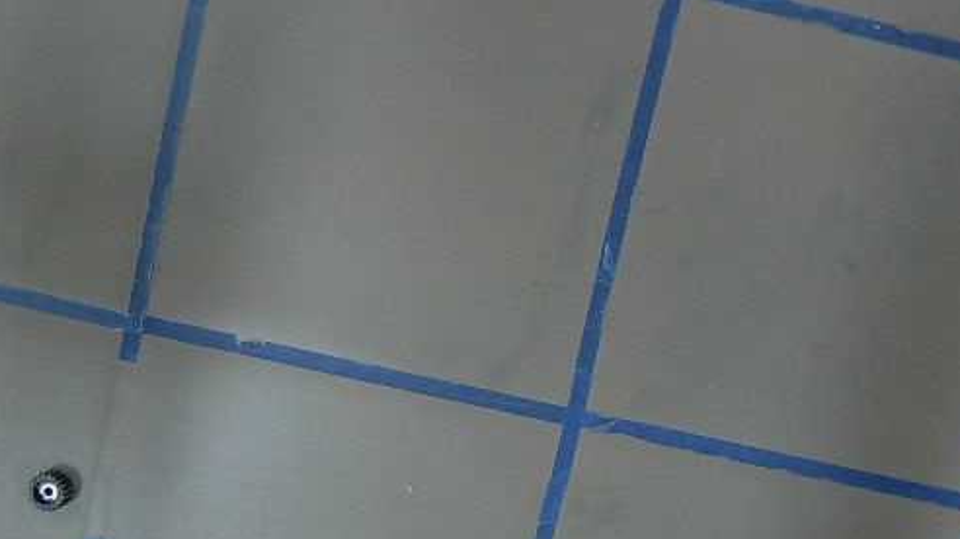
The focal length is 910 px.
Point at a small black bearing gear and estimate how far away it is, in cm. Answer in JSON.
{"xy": [53, 489], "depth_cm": 50.0}
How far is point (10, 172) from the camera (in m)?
0.485
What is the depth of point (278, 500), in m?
0.507
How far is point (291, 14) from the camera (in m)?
0.479
